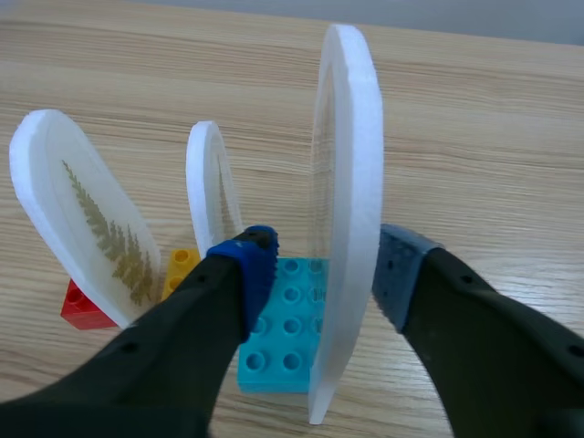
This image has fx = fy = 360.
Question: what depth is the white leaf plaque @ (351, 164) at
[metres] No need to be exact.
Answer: around 0.08 m

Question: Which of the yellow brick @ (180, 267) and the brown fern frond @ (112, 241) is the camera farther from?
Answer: the yellow brick

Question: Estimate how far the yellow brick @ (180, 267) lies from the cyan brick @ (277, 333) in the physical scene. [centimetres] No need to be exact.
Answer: around 6 cm

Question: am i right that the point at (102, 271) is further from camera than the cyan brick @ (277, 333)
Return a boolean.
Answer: false

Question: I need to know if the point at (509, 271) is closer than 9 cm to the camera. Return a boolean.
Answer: false

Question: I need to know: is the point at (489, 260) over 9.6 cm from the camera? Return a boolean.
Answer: true

